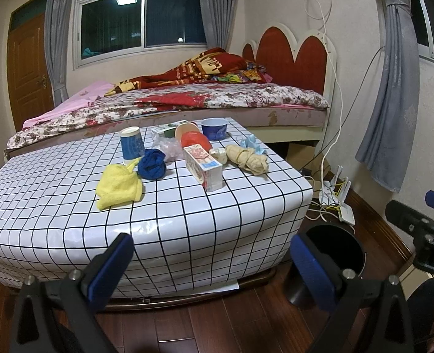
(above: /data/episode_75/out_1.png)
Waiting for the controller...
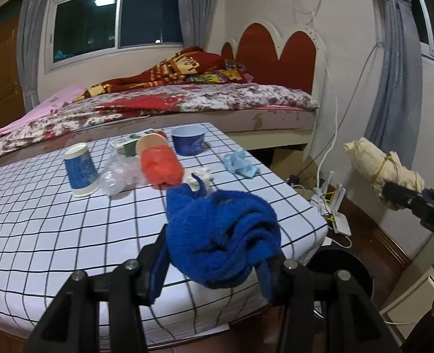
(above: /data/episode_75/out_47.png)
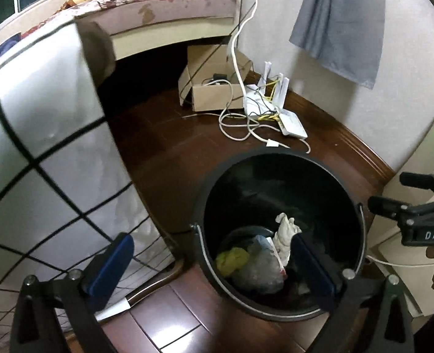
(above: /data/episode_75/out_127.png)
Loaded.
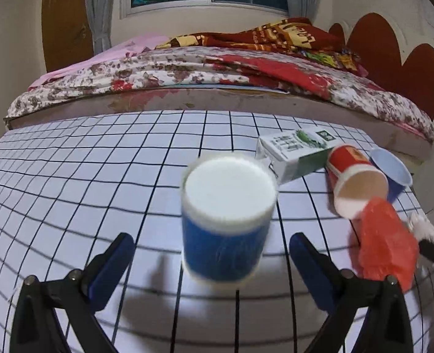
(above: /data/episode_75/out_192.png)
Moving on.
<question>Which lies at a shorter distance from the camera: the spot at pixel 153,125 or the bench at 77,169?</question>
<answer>bench at 77,169</answer>
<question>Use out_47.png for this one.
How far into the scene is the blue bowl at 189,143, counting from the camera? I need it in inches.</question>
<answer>15.6</answer>
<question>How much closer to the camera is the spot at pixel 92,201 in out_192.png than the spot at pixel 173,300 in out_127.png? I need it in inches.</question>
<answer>6.1</answer>
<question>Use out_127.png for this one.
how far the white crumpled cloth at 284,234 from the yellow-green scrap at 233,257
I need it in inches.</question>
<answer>4.5</answer>
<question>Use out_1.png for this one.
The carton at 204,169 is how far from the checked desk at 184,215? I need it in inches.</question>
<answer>3.3</answer>
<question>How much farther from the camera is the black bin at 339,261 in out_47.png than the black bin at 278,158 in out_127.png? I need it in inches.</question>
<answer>5.8</answer>
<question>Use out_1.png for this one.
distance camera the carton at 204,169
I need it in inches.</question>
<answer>12.5</answer>
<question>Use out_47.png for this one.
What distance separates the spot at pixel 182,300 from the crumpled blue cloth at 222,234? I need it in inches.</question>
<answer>5.5</answer>
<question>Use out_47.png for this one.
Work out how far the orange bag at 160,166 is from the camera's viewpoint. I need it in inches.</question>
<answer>11.2</answer>
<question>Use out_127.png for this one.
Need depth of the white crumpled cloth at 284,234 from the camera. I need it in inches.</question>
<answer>14.1</answer>
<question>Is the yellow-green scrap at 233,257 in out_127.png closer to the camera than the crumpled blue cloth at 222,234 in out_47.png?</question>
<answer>no</answer>
